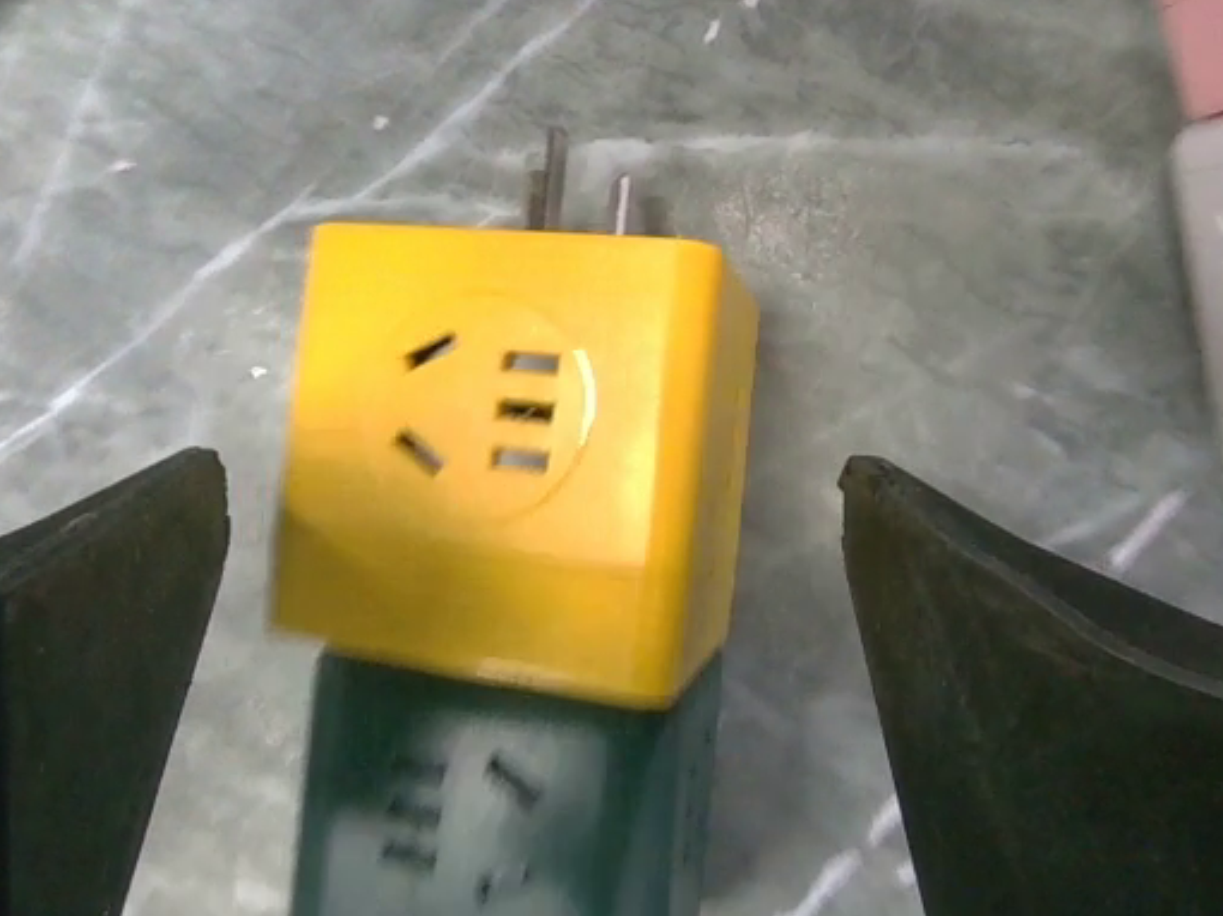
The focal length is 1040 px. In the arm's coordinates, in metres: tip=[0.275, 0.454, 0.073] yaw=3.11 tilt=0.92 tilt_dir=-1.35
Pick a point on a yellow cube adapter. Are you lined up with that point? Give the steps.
Yellow cube adapter: pixel (523, 360)
Where the gripper would land if it went straight down: (527, 475)
Gap right in the image ~ 0.003 m
Gap up in the image ~ 0.016 m
Image right, in the arm's axes = (cos(yaw), sin(yaw)) = (cos(3.11), sin(3.11)) = (-1.000, 0.032)
Image up, in the arm's axes = (-sin(yaw), cos(yaw)) = (-0.032, -1.000)
Move = gap right * image right + gap up * image up = 0.003 * (-1.000, 0.032) + 0.016 * (-0.032, -1.000) = (-0.004, -0.016) m
Goal = tip + move = (0.275, 0.454) + (-0.004, -0.016) = (0.271, 0.438) m
Length of the move = sqrt((-0.004)**2 + (-0.016)**2) = 0.016 m
Lined up (within 0.02 m)? 0.016 < 0.02, so yes
